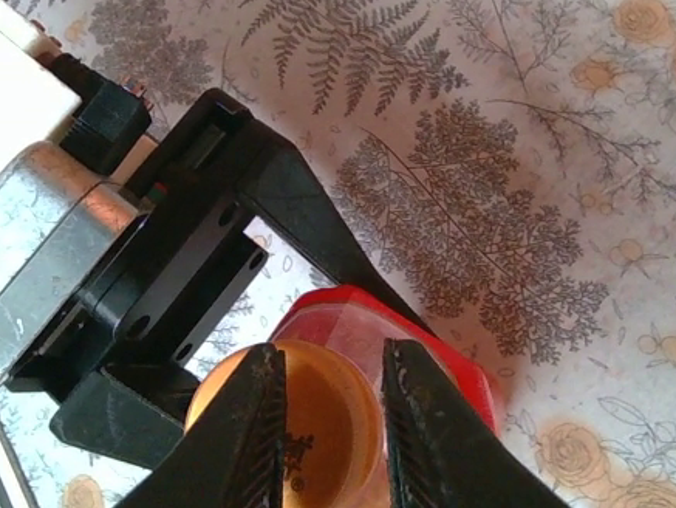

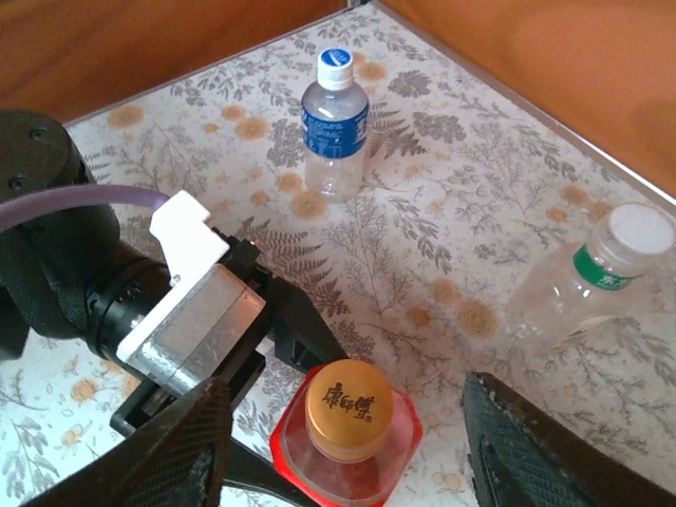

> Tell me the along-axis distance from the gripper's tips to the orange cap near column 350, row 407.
26 mm.
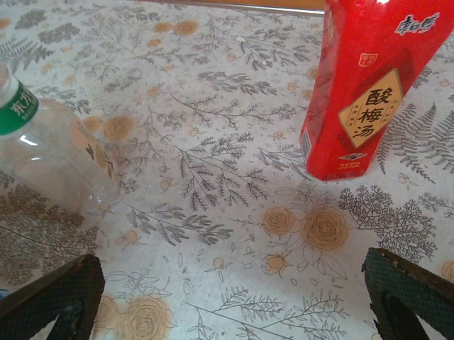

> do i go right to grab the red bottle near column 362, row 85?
Yes.
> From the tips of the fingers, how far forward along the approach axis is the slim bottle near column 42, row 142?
118 mm.
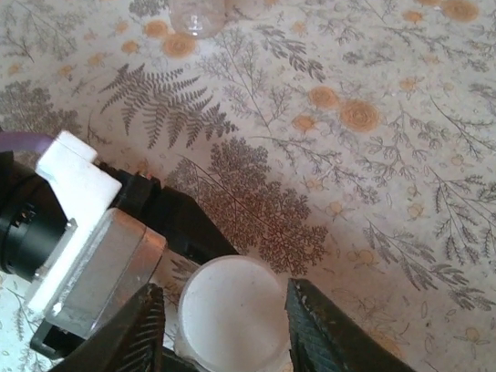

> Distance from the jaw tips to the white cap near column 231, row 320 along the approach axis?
13 mm.
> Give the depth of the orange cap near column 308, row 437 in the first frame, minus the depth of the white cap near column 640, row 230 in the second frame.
-152 mm.
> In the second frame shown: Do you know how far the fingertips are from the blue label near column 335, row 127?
310 mm.
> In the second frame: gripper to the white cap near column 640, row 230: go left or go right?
Right.
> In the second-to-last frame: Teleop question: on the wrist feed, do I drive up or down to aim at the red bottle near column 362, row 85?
Up.
